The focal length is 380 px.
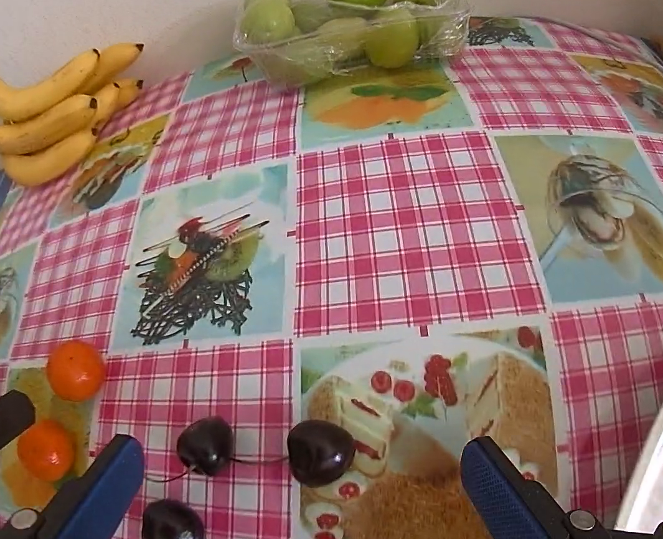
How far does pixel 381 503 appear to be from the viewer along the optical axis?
0.443 ft

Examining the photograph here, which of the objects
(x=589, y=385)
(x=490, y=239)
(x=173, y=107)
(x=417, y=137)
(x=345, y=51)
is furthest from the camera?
(x=173, y=107)

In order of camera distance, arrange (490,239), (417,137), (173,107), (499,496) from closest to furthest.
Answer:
(499,496)
(490,239)
(417,137)
(173,107)

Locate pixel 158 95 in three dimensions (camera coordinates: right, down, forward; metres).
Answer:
(-0.183, -0.199, 0.360)

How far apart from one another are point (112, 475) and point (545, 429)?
0.529 feet

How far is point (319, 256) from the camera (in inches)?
7.96

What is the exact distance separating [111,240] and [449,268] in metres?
0.23

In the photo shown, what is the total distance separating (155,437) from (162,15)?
1.318ft

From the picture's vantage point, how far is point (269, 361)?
0.582ft

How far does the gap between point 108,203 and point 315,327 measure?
215 millimetres

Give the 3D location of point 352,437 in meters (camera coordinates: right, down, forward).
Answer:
(0.009, 0.067, 0.144)

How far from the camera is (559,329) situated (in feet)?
0.51

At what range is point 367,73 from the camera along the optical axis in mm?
280

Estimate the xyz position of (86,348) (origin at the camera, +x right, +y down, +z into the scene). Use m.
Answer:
(-0.140, 0.041, 0.184)

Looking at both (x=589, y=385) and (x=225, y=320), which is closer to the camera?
(x=589, y=385)

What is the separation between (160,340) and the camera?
19.8 cm

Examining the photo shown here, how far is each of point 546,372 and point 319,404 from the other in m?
0.10

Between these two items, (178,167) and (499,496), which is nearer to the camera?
(499,496)

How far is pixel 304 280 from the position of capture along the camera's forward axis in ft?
0.65

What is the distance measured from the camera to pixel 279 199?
0.751ft

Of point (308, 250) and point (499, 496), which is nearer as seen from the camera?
point (499, 496)

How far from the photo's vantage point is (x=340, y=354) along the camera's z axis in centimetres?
17.1

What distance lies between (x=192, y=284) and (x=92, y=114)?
23.9cm
